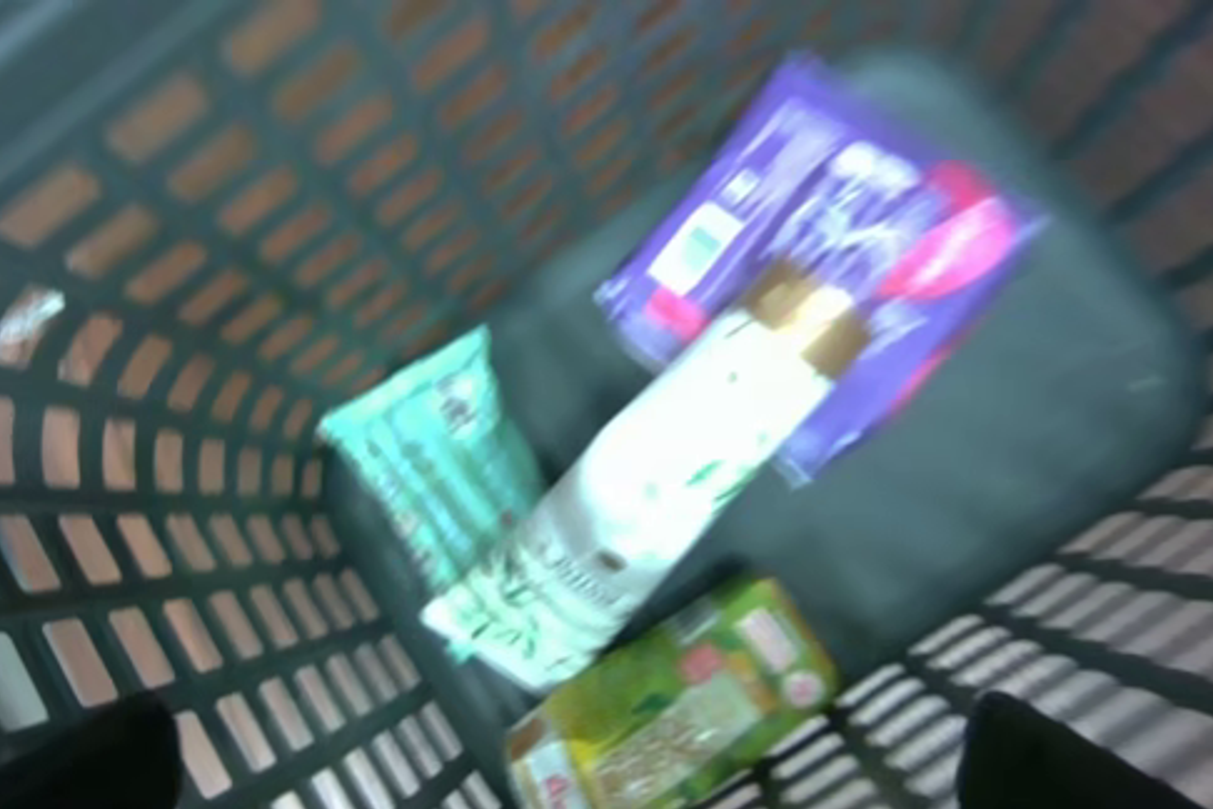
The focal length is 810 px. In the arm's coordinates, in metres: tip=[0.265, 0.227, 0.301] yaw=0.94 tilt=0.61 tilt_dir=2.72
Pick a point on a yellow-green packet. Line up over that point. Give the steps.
Yellow-green packet: at (637, 737)
Spot straight below the gripper: (635, 613)
Gap right in the picture ≈ 0.001 m
Gap up in the picture ≈ -0.047 m
Picture right, in the arm's axes = (cos(yaw), sin(yaw)) = (cos(0.94), sin(0.94)) = (0.590, 0.808)
Picture up, in the arm's axes = (-sin(yaw), cos(yaw)) = (-0.808, 0.590)
Move = gap right · picture right + gap up · picture up = 0.001 · (0.590, 0.808) + (-0.047) · (-0.808, 0.590) = (0.039, -0.027) m
Goal = tip + move = (0.265, 0.227) + (0.039, -0.027) = (0.304, 0.200) m
Distance to move = √(0.039² + (-0.027)²) = 0.047 m
Already lined up (within 0.02 m)? 0.047 ≥ 0.02, so no
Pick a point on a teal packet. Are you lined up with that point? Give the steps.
Teal packet: at (428, 438)
Spot straight below the gripper: (635, 613)
Gap right in the picture ≈ -0.092 m
Gap up in the picture ≈ 0.075 m
Picture right, in the arm's axes = (cos(yaw), sin(yaw)) = (cos(0.94), sin(0.94)) = (0.590, 0.808)
Picture up, in the arm's axes = (-sin(yaw), cos(yaw)) = (-0.808, 0.590)
Move = gap right · picture right + gap up · picture up = -0.092 · (0.590, 0.808) + 0.075 · (-0.808, 0.590) = (-0.115, -0.030) m
Goal = tip + move = (0.265, 0.227) + (-0.115, -0.030) = (0.150, 0.197) m
Distance to move = √((-0.115)² + (-0.030)²) = 0.119 m
Lined up (within 0.02 m)? 0.119 ≥ 0.02, so no
